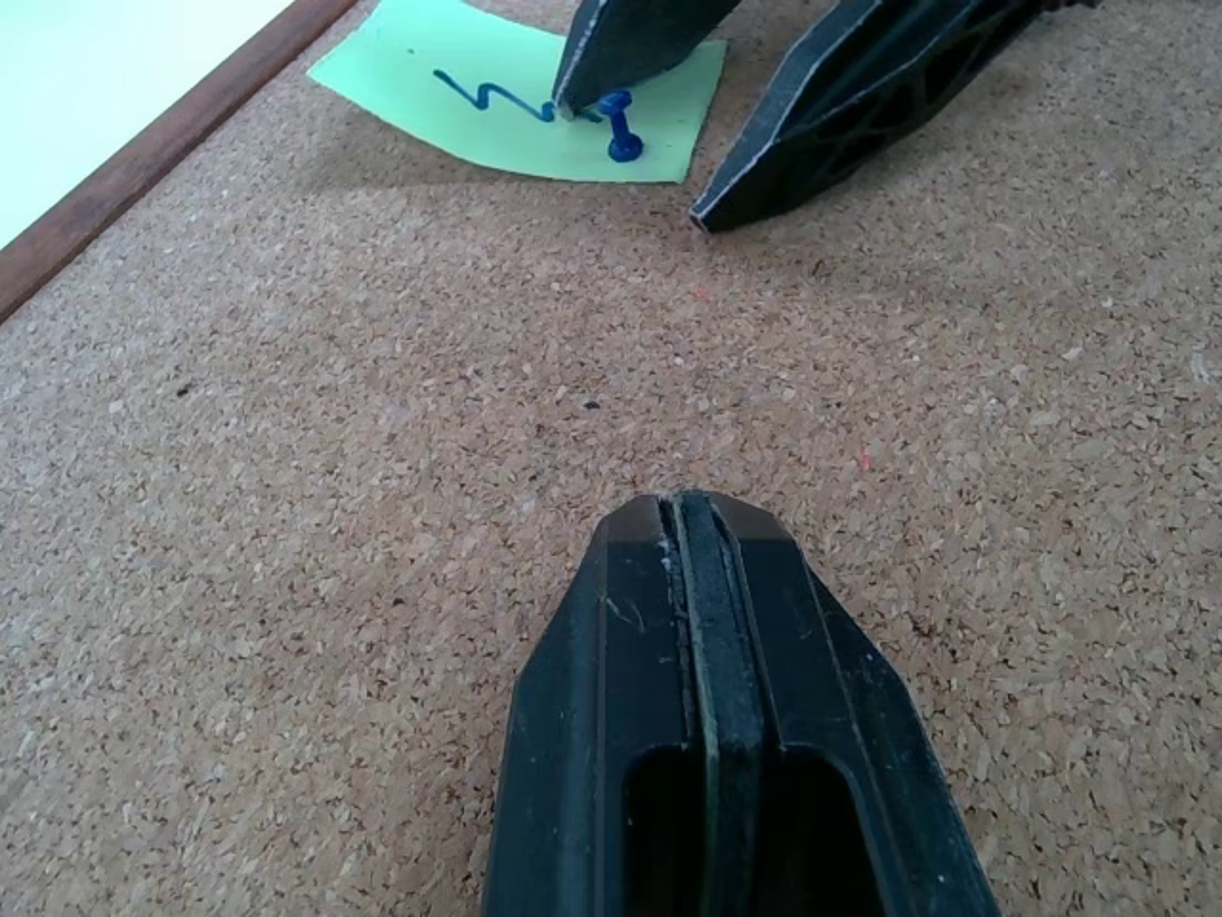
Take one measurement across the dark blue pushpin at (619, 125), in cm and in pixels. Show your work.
Actual size ≈ 1.5 cm
Endpoints: (611, 92), (628, 160)
Size in pixels = √((628 − 611)² + (160 − 92)²) = 70 px
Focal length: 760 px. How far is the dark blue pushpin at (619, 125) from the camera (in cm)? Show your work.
Depth = focal length × actual size ÷ size in pixels = 760 × 1.5 ÷ 70 = 16.3 cm
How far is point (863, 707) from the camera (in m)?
0.064
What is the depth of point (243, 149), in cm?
18.2
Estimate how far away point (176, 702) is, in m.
0.106
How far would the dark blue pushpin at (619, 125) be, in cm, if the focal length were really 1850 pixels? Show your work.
Depth = focal length × actual size ÷ size in pixels = 1850 × 1.5 ÷ 70 = 39.6 cm
